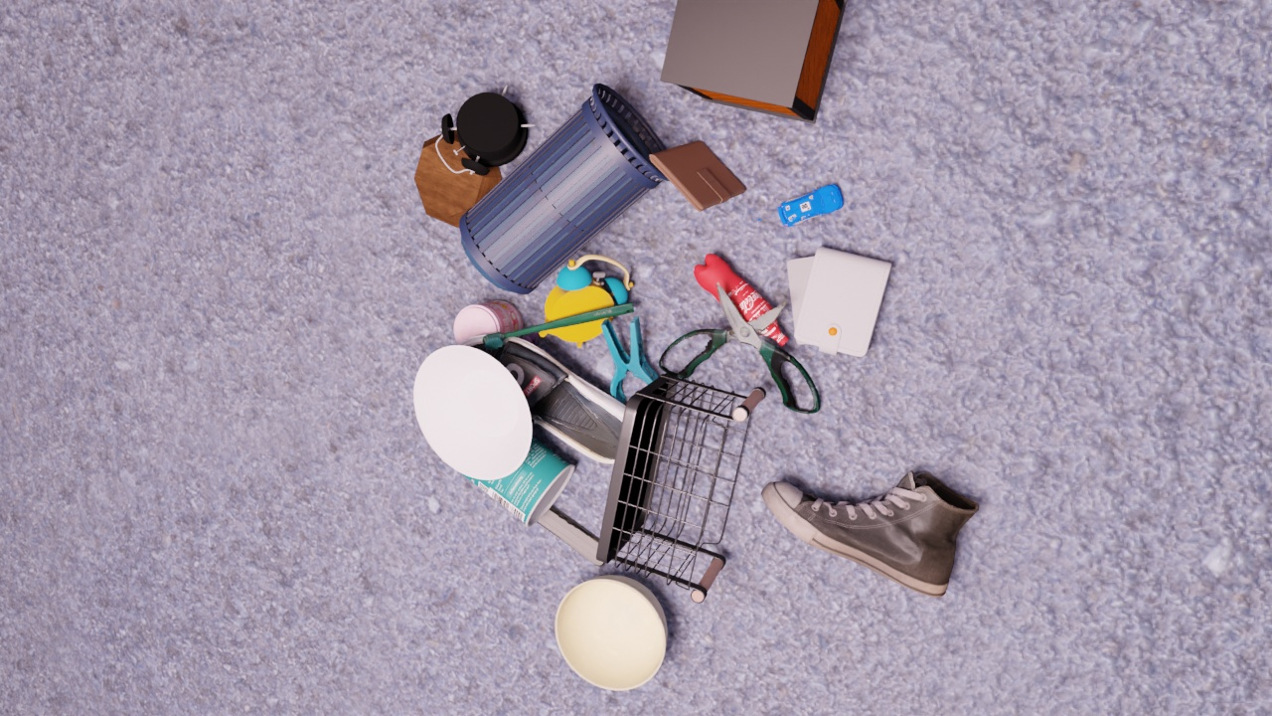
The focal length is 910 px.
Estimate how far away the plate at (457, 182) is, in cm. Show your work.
Endpoints: (424, 142), (494, 186)
Real size ~ 11.0 cm
Apparent size = sqrt((494 - 424)**2 + (186 - 142)**2) = 83 px
Depth = focal length * real size / apparent size = 910 * 11.0 / 83 = 120.6 cm
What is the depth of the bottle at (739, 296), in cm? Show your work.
Endpoints: (697, 265), (786, 343)
Real size ~ 14.2 cm
Apparent size = sqrt((786 - 697)**2 + (343 - 265)**2) = 118 px
Depth = focal length * real size / apparent size = 910 * 14.2 / 118 = 109.5 cm
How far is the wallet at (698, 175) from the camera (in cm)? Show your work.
Endpoints: (650, 156), (746, 188)
Real size ~ 11.7 cm
Apparent size = sqrt((746 - 650)**2 + (188 - 156)**2) = 101 px
Depth = focal length * real size / apparent size = 910 * 11.7 / 101 = 105.4 cm
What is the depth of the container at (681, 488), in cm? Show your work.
Endpoints: (694, 381), (657, 576)
Real size ~ 23.7 cm
Apparent size = sqrt((694 - 657)**2 + (576 - 381)**2) = 198 px
Depth = focal length * real size / apparent size = 910 * 23.7 / 198 = 108.9 cm
